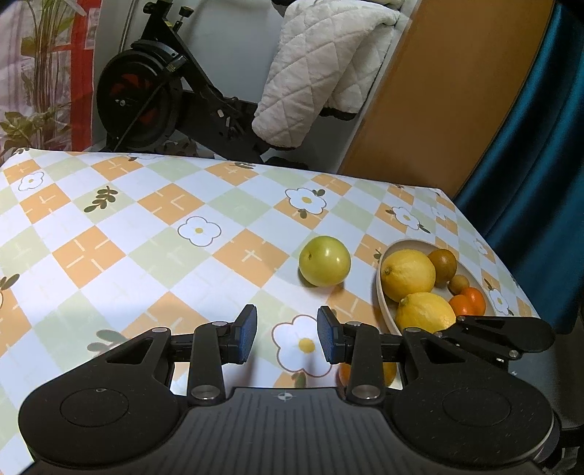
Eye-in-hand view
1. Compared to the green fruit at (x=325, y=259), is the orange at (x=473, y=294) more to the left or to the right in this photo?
Right.
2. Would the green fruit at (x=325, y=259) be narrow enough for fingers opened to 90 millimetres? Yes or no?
Yes.
